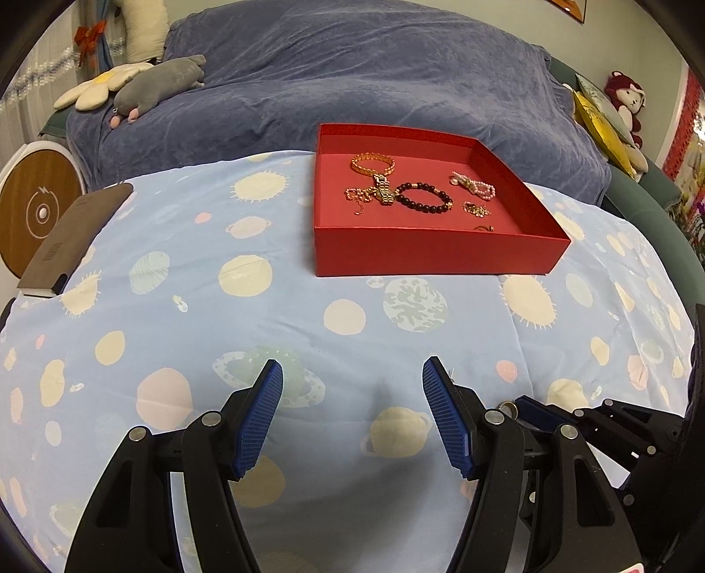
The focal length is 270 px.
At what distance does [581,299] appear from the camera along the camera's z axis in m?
0.23

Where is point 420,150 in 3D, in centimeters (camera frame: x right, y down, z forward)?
(9.7, -21.4, 35.4)

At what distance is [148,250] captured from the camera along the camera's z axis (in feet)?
0.71

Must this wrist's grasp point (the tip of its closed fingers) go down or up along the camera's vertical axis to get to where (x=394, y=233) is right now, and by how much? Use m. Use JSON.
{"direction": "up", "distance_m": 0.078}

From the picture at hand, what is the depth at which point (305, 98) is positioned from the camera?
0.62 m

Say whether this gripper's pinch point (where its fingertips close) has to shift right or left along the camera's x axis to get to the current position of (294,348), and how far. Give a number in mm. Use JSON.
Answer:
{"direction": "left", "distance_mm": 38}

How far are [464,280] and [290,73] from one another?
1.06 meters

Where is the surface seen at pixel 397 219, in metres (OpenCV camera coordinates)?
(0.044, -0.078, 0.267)

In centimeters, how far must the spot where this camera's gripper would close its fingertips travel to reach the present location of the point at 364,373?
4.0

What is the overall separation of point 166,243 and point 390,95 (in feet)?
2.46

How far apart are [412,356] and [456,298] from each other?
68 mm

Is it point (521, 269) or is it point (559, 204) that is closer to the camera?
point (521, 269)

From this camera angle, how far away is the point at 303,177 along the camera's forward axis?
0.31 m

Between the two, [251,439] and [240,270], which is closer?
[251,439]

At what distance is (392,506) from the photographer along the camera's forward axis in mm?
117

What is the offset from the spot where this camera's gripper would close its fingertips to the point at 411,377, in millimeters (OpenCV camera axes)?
(37, 18, 37)

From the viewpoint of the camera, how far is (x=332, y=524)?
0.11 meters

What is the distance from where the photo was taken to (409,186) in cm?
30.4

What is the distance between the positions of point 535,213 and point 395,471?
0.28 metres

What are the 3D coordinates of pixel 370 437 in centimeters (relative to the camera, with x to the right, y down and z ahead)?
(1.0, 8.2, 14.3)

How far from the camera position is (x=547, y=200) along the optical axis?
357mm

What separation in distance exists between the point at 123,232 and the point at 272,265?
21.4cm

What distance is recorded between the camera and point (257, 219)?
0.25 metres

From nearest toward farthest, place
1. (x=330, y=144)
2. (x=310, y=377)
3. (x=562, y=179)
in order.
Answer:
(x=310, y=377)
(x=330, y=144)
(x=562, y=179)

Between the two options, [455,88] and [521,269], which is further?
[455,88]

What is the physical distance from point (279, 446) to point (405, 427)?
0.07 m

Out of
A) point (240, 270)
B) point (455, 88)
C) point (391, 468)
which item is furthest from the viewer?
point (455, 88)
